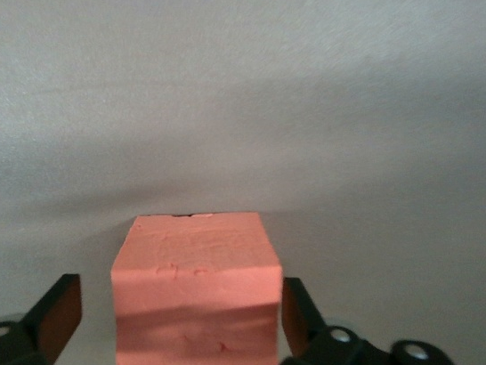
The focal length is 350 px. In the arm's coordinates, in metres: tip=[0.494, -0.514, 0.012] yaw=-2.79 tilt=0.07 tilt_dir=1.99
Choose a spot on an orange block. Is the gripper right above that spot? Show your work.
Orange block: pixel (197, 296)
Going straight down, the gripper lands at: (182, 297)
Gap right in the picture ≈ 0.009 m
Gap up in the picture ≈ 0.024 m
Picture right, in the arm's axes = (cos(yaw), sin(yaw)) = (cos(-2.79), sin(-2.79)) = (-0.939, -0.344)
Picture up, in the arm's axes = (-sin(yaw), cos(yaw)) = (0.344, -0.939)
Move = gap right · picture right + gap up · picture up = 0.009 · (-0.939, -0.344) + 0.024 · (0.344, -0.939) = (0.000, -0.026) m
Target = tip + move = (0.494, -0.514) + (0.000, -0.026) = (0.494, -0.540) m
Length of the move = √(0.000² + (-0.026)²) = 0.026 m
Lined up (within 0.02 m)? 0.026 ≥ 0.02, so no
